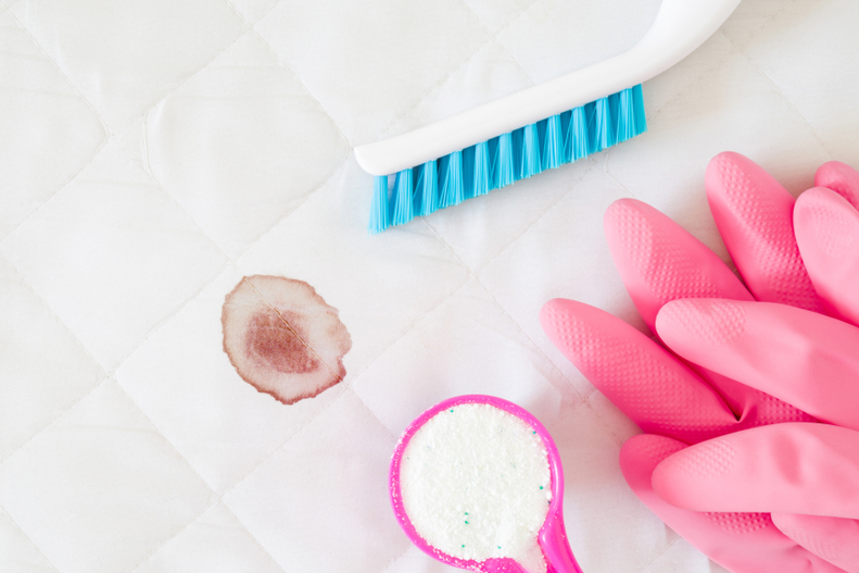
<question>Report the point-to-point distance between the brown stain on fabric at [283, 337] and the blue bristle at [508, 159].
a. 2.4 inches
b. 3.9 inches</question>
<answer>b. 3.9 inches</answer>
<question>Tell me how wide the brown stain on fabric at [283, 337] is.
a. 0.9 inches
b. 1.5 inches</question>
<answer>b. 1.5 inches</answer>
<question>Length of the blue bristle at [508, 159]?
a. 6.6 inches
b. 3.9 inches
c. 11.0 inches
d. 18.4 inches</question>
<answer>b. 3.9 inches</answer>
